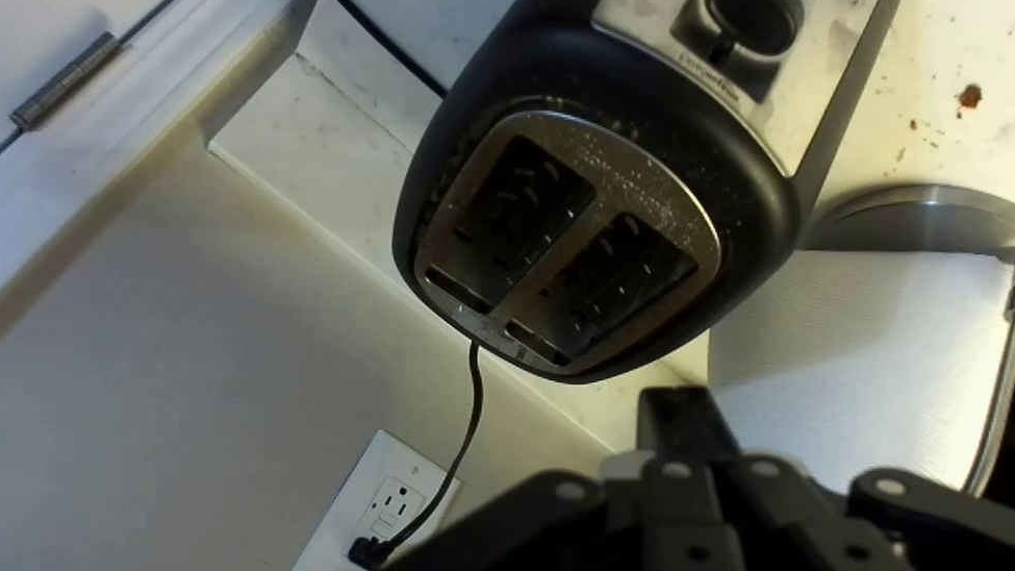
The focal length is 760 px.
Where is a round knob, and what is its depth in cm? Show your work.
Position in the image: (768, 24)
Edges: (718, 25), (797, 25)
Apparent span = 797 - 718 = 79 px
Physical span: about 2.9 cm
Distance = focal length * physical span / apparent span = 760 * 2.9 / 79 = 27.9 cm
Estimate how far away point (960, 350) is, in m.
0.428
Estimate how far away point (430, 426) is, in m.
0.626
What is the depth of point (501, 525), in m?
0.112
